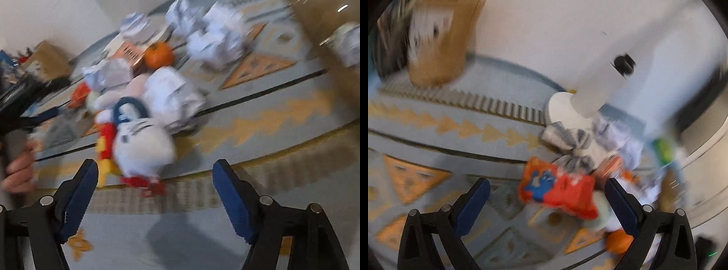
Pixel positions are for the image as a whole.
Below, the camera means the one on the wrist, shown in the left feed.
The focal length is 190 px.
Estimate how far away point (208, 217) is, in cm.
11.5
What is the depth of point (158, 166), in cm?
12.3
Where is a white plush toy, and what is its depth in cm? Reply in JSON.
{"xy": [142, 143], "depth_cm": 12.6}
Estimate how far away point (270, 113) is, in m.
0.134
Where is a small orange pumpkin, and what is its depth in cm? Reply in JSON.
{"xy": [159, 54], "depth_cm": 22.4}
